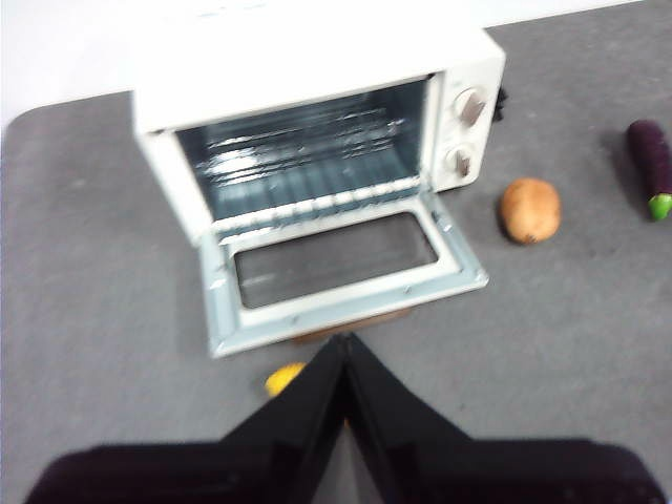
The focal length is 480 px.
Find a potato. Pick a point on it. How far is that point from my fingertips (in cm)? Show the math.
Where the fingertips would meet: pixel (347, 367), depth ≈ 12.3 cm
Potato: pixel (530, 202), depth ≈ 53.8 cm
Ahead = object depth - fingertip depth = 53.8 - 12.3 = 41.5 cm
Right of the fingertips ≈ 20.9 cm
Down from the fingertips ≈ -8.7 cm
Straight-line distance = √(ahead² + right² + down²) = √(41.5² + 20.9² + (-8.7)²) = 47.3 cm
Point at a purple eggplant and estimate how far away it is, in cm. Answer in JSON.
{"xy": [649, 149], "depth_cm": 60.6}
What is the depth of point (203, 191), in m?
0.54
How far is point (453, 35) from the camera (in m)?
0.48
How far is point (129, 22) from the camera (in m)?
0.73
